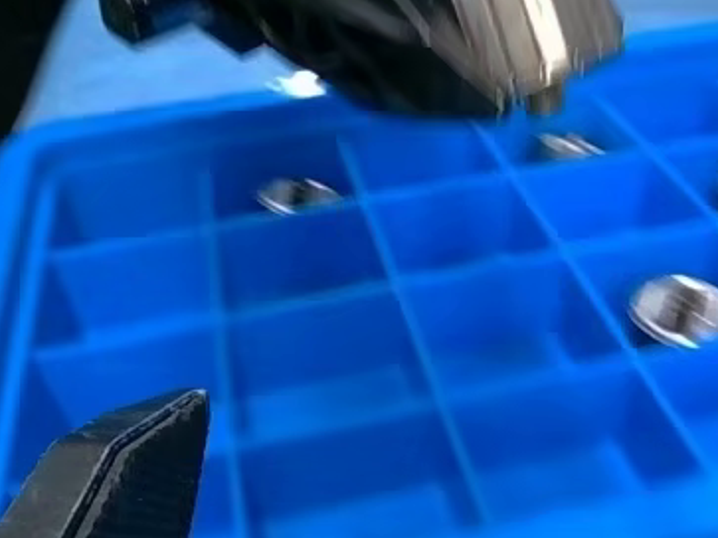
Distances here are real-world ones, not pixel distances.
* **pixel (673, 248) / pixel (16, 254) distance:** 0.21 m
* **pixel (319, 394) z-depth:** 0.25 m
* **line length pixel (538, 448) to pixel (319, 394):** 0.07 m
* **pixel (695, 293)/pixel (649, 167) closer to camera:** pixel (695, 293)
* **camera proximity pixel (538, 448) vs pixel (673, 248):** pixel (538, 448)
* **camera depth of pixel (16, 254):** 0.24 m
* **pixel (236, 252) depth (from camera):** 0.27 m
